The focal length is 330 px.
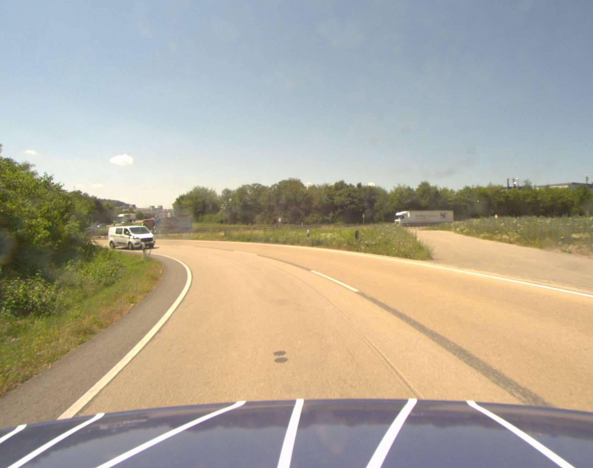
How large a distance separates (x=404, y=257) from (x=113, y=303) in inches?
407

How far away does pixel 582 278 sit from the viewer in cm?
886

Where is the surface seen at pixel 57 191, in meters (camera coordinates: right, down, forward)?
(-11.02, -1.97, 15.50)

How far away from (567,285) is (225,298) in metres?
8.36

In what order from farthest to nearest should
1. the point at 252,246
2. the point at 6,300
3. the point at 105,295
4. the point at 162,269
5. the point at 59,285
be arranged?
the point at 252,246 > the point at 162,269 > the point at 105,295 > the point at 59,285 > the point at 6,300

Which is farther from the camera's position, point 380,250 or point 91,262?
point 380,250

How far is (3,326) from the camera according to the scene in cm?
623

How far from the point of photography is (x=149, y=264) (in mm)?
16808

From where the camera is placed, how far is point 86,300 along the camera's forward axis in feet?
30.8

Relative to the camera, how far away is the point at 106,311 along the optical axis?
7.47m

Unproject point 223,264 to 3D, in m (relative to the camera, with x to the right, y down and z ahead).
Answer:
(-3.41, 1.45, 15.68)

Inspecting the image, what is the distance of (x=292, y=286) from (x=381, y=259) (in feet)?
21.3

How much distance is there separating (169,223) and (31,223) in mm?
57543

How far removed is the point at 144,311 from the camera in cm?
745

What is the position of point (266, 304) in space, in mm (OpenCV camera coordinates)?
(-669, 1573, 7446)

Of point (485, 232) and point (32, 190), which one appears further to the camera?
point (485, 232)

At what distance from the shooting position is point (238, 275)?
39.6ft

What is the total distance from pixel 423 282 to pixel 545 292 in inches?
106

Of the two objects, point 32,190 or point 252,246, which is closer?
point 32,190

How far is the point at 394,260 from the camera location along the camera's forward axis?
14.2 meters

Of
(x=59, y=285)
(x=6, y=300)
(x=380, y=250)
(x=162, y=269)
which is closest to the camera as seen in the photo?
(x=6, y=300)

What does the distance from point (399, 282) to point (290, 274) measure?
3919 mm

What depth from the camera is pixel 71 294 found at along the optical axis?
9.51 meters
